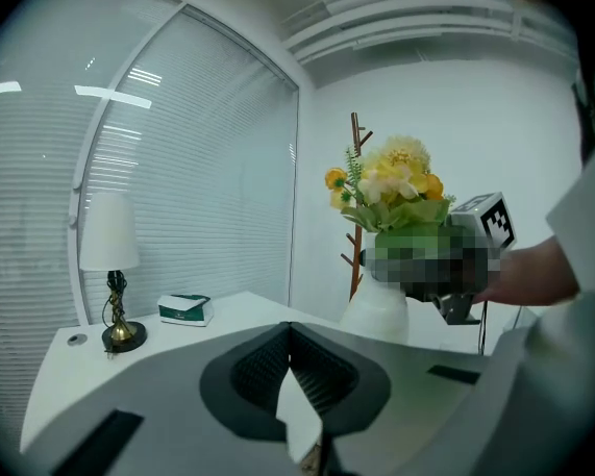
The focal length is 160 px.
Give the depth of pixel (x=150, y=254) relative to the camera. Measure in cm. Digits only.
Answer: 42.0
does pixel (x=192, y=259) exceed 92 cm in distance from the camera
True or false?
Answer: false
Pixel (x=277, y=289) from pixel (x=255, y=146), distance? Measure in cm. Digits only.
Answer: 87.5
How much is the distance from pixel (x=274, y=192) to pixel (x=154, y=238)? Measure in cm. Digits only.
Answer: 67.1
